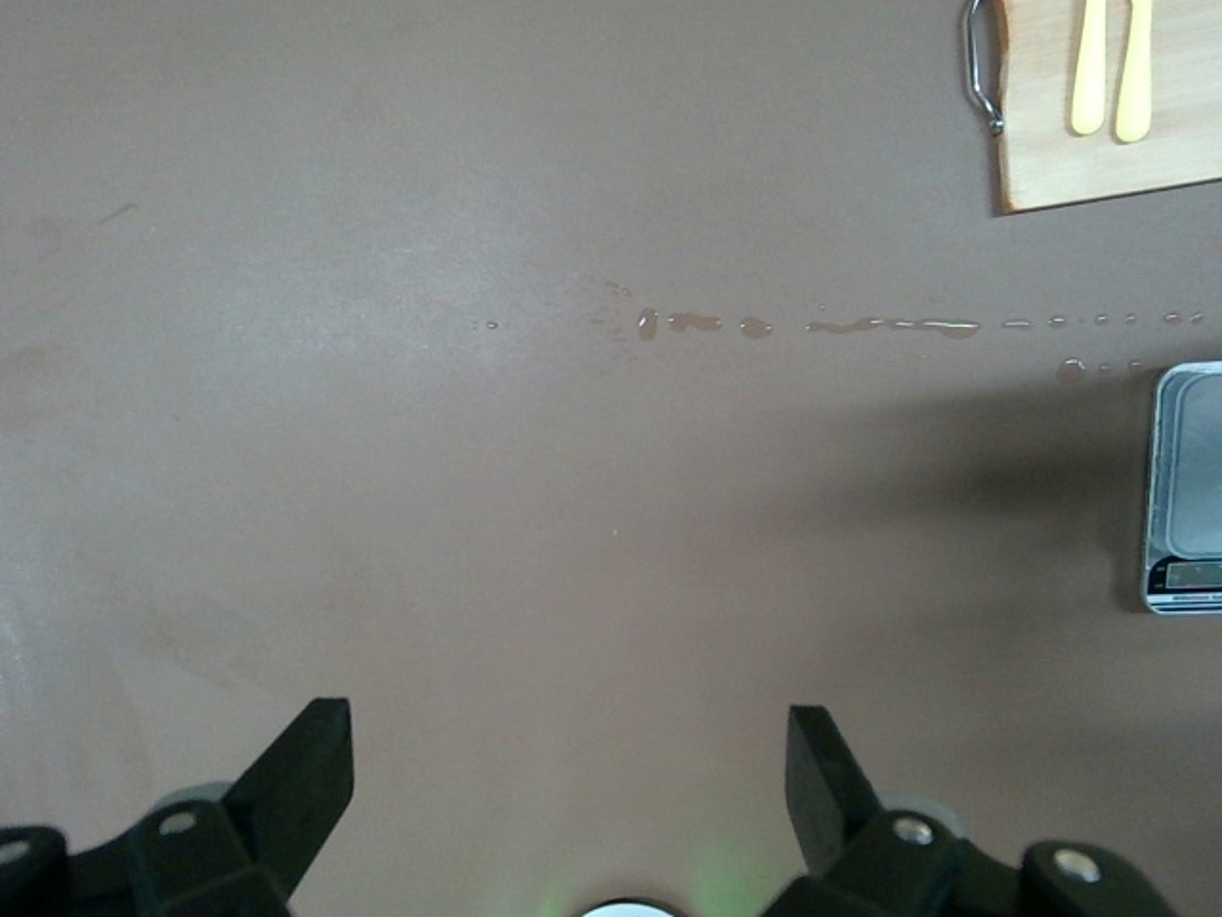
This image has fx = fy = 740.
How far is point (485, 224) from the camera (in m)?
0.590
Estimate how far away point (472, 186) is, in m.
0.585
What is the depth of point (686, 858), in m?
0.687
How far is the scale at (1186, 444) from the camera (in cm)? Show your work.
Real size ≈ 20.1 cm
Edge pixels: (1183, 365), (1183, 612)
Size in pixels = 612 - 365 = 247 px
Depth = focal length * real size / size in pixels = 740 * 20.1 / 247 = 60.2 cm
